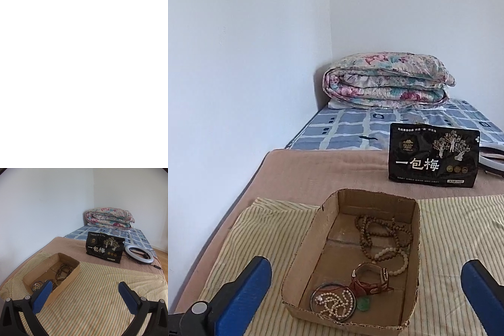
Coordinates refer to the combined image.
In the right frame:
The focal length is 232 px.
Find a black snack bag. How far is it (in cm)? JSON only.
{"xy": [435, 160], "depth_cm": 55.9}
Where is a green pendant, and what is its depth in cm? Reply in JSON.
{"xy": [362, 306], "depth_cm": 31.1}
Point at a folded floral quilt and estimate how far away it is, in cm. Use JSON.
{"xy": [386, 78], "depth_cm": 114.9}
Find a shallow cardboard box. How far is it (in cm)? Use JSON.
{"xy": [304, 254], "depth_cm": 34.2}
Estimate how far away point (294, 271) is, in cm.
31.1
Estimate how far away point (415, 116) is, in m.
1.133
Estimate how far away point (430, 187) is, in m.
0.571
